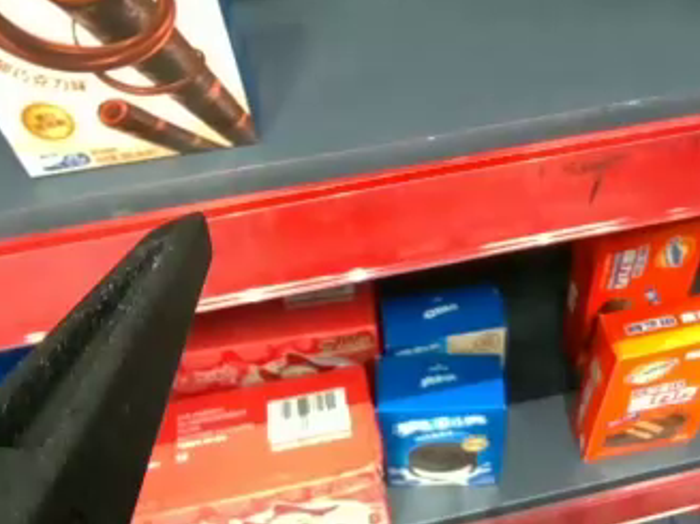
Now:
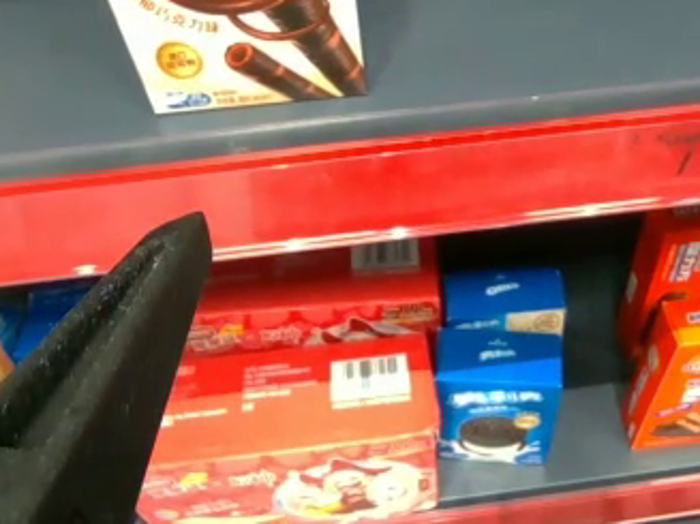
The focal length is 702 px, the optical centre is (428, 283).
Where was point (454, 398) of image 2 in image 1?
[399, 428]
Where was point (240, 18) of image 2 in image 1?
[108, 74]
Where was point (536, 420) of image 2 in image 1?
[484, 442]
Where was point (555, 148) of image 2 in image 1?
[459, 187]
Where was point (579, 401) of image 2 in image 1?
[529, 414]
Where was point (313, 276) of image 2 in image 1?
[245, 313]
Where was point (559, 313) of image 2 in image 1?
[499, 331]
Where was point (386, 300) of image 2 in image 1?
[322, 332]
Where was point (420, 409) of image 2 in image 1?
[361, 445]
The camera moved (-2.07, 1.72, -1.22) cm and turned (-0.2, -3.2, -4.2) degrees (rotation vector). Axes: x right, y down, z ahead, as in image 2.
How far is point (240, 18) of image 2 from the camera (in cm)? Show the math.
Same point in image 1: (108, 74)
Lens distortion: small
Corrected for the turn = (108, 74) rotated by (0.2, 3.2, 4.2) degrees = (170, 55)
Shift in x = 170 - 240 = -70 px
Pixels from centre = 170 - 428 = -258 px
Depth = (focal length * move right - pixels from centre * move ahead) / shift = (702 * (-2.07) - (-258) * (-1.22)) / (-70) = (-1453.14 - 314.76) / (-70) = -1767.9 / (-70) = 25.3 cm
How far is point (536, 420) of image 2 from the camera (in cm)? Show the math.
Same point in image 1: (484, 442)
Lens distortion: small
Corrected for the turn = (484, 442) rotated by (0.2, 3.2, 4.2) degrees = (512, 445)
Shift in y = 445 - 420 = 25 px
Pixels from centre = 445 - 283 = 162 px
Depth = (focal length * move down - pixels from centre * move ahead) / shift = (702 * 1.72 - 162 * (-1.22)) / 25 = (1207.44 - (-197.64)) / 25 = 1405.08 / 25 = 56.2 cm
